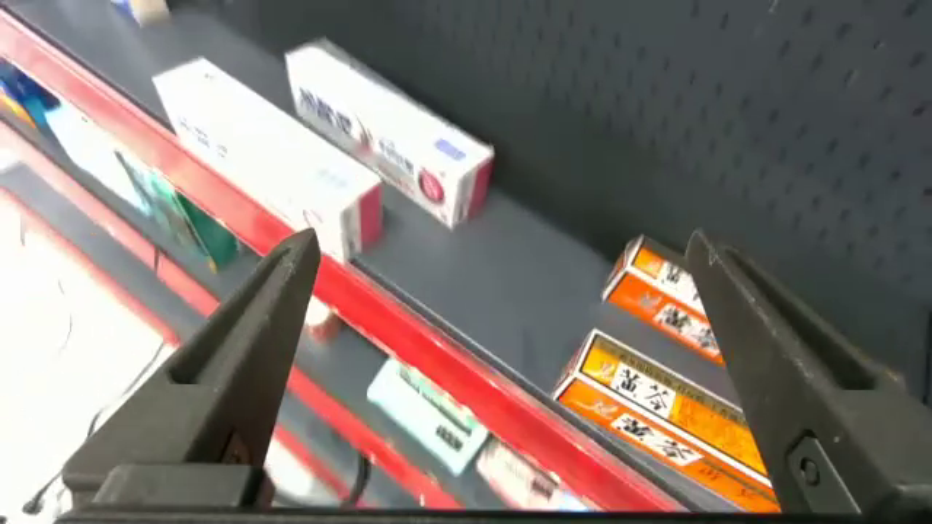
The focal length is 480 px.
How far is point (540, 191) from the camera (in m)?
0.428
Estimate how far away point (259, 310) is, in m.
0.097
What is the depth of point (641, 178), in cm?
46.4
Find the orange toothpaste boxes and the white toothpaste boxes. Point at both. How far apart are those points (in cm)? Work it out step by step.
Orange toothpaste boxes: pixel (660, 396), depth ≈ 27.0 cm
White toothpaste boxes: pixel (315, 139), depth ≈ 34.5 cm
Gap in the image plane ≈ 27.2 cm
Depth gap = 34.5 − 27.0 = 7.5 cm
Straight-line distance = √(gap in the image plane² + depth gap²) = √(27.2² + 7.5²) = 28.2 cm
